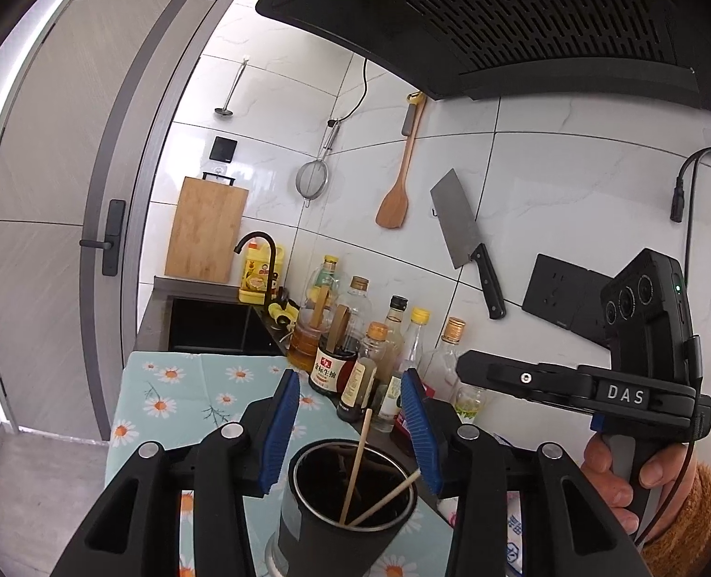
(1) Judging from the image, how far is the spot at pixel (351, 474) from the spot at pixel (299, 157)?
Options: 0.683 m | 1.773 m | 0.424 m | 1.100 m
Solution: 1.100 m
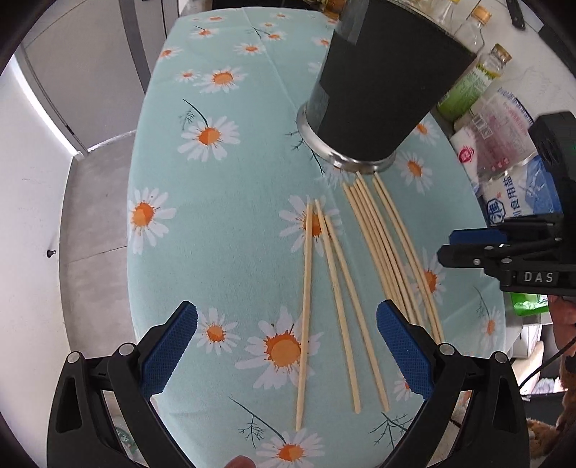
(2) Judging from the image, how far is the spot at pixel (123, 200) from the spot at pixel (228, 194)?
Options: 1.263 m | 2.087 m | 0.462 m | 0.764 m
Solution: 1.263 m
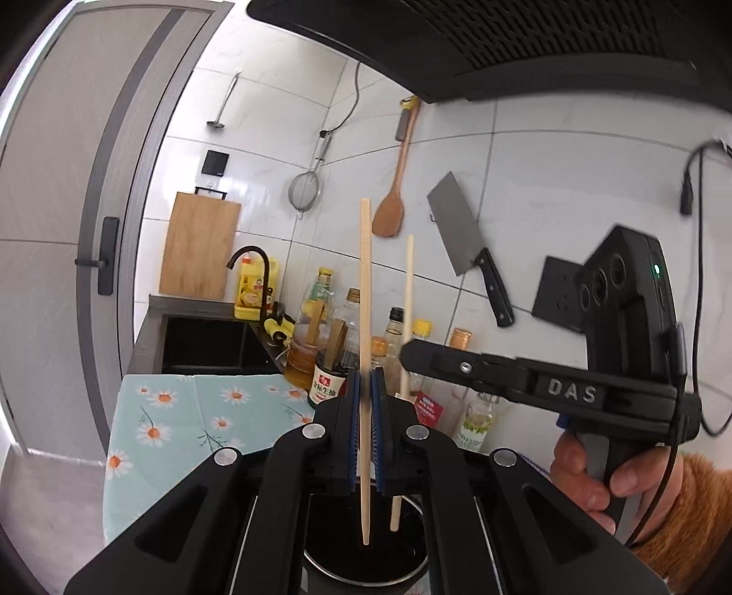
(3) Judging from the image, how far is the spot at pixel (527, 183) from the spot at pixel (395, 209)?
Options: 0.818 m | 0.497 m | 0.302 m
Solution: 0.302 m
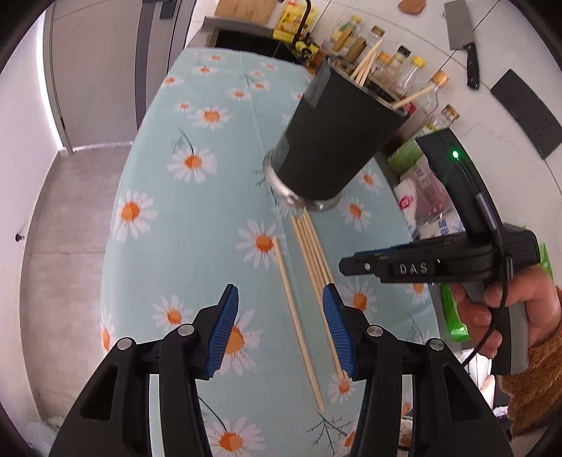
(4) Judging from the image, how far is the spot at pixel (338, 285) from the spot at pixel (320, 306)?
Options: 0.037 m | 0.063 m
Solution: 0.037 m
